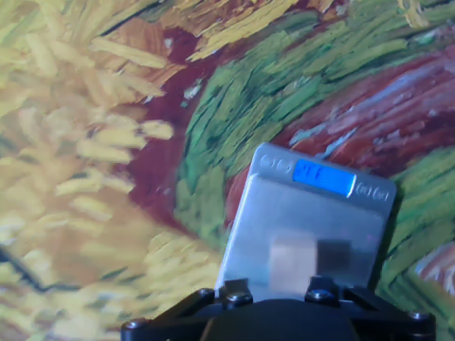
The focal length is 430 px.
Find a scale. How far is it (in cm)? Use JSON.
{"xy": [312, 200], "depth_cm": 30.7}
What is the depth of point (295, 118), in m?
0.316
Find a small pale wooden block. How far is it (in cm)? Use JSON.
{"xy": [293, 261], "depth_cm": 28.0}
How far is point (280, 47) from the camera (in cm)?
31.4
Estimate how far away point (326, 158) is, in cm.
31.6
